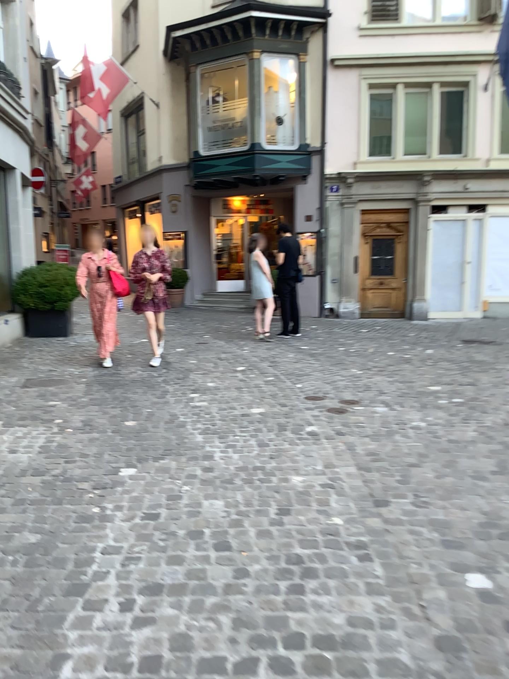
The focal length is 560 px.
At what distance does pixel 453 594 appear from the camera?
7.17 ft

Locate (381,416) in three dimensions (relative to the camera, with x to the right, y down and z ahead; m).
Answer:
(1.05, 0.69, 4.60)

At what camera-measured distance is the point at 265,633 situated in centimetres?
196

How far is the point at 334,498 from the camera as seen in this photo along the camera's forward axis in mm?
3055

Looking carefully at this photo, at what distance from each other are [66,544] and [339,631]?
128cm

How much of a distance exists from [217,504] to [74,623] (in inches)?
42.6

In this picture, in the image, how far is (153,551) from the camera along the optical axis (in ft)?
8.14

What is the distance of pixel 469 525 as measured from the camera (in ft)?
8.95

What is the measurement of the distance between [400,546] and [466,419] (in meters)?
2.19

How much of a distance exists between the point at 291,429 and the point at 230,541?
1.74m

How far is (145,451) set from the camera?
3758mm

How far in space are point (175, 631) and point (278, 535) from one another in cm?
79

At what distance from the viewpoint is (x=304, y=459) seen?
3.66m

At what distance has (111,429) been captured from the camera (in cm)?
420

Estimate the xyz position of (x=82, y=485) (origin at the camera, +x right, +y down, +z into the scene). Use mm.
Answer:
(-969, 867, 3182)

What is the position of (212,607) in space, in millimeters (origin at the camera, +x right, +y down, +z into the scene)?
(-155, 1030, 2105)

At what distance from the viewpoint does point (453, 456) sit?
3.66m
